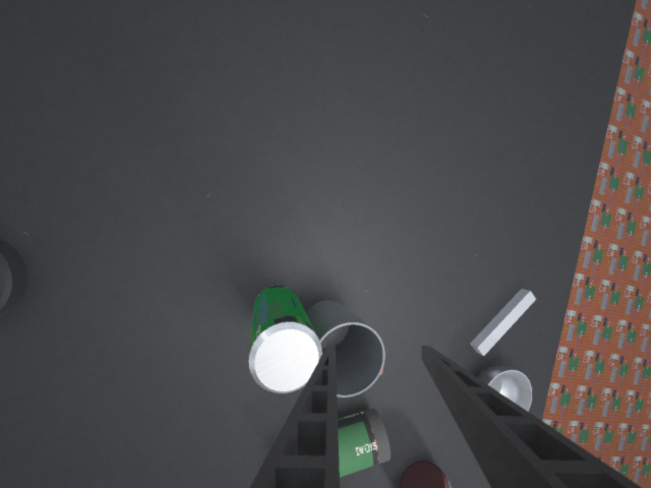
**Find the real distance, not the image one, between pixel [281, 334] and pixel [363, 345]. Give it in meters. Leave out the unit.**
0.142

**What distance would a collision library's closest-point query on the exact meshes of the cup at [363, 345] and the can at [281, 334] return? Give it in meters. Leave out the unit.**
0.005

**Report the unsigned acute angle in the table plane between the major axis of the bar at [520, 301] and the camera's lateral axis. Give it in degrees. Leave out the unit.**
41

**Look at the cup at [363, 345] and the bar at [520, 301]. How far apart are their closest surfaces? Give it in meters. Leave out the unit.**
0.188

